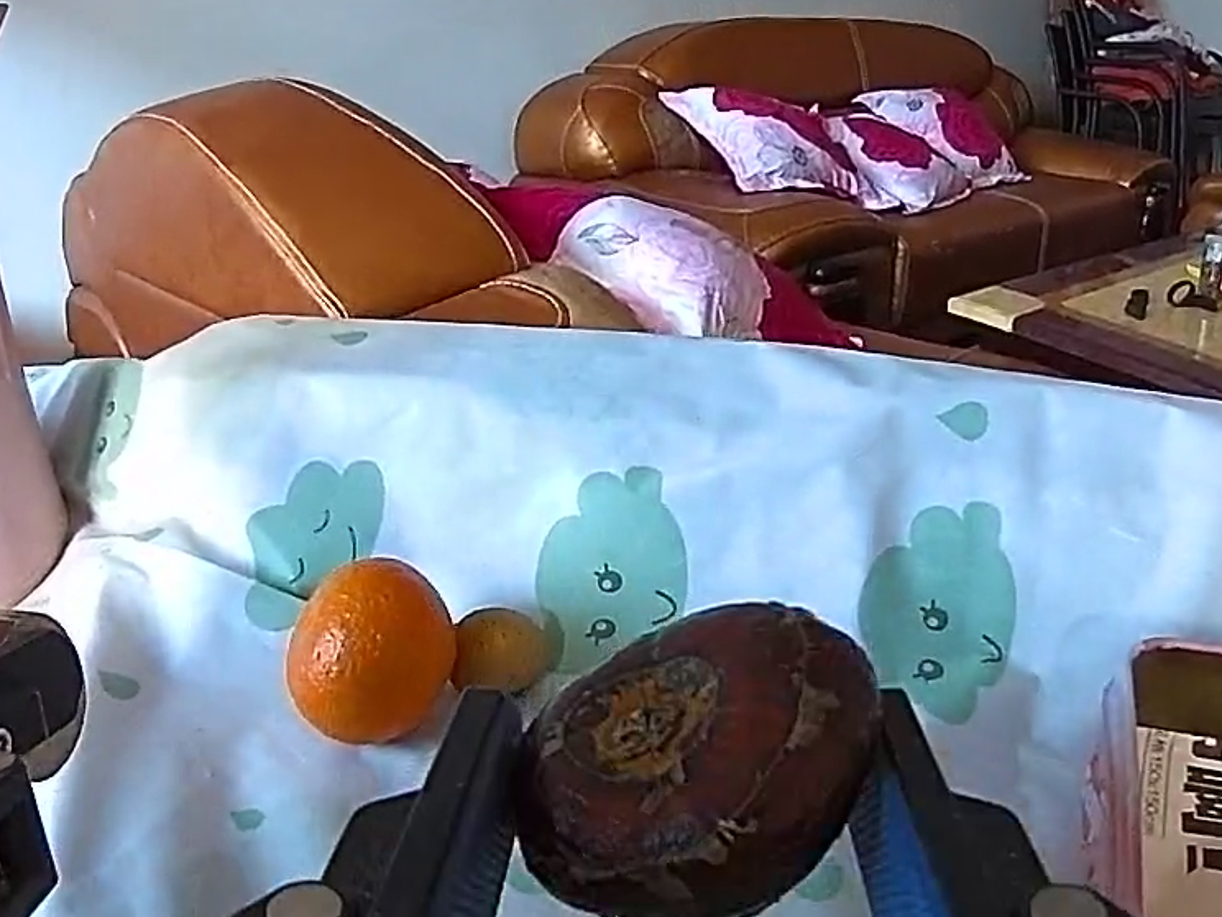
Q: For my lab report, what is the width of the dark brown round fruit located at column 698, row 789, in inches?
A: 1.7
